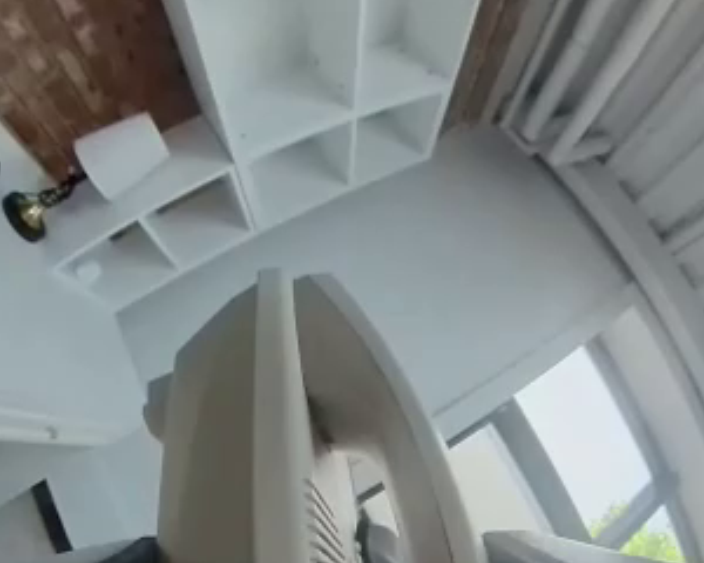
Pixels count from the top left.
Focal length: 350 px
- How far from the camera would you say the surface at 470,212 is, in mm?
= 1554
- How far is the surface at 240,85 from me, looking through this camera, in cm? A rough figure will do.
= 91
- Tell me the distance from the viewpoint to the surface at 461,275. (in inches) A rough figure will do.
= 56
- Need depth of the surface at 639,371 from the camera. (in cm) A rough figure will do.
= 151
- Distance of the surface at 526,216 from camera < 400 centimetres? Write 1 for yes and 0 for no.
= 1
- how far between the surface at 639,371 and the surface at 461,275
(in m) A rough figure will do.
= 1.09
